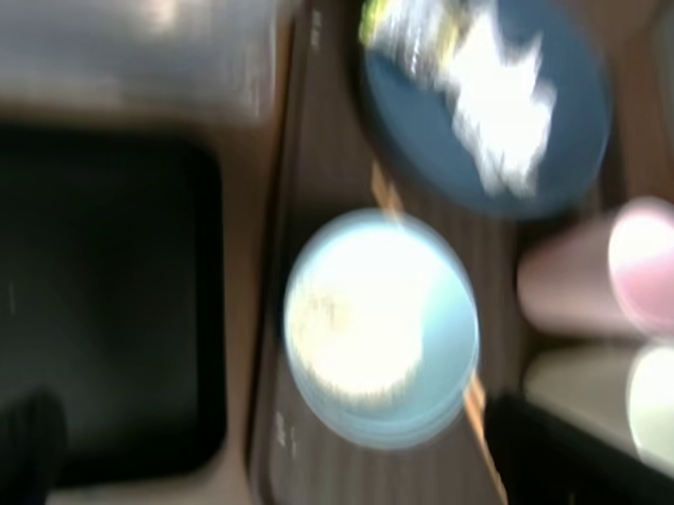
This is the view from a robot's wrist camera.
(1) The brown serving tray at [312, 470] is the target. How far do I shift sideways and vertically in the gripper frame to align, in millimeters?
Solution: 24 millimeters right / 164 millimeters down
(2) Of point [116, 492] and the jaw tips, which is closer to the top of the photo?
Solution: the jaw tips
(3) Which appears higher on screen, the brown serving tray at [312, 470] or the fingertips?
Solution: the fingertips
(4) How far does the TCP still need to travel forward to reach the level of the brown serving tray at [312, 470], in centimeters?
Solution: 11.6 centimeters
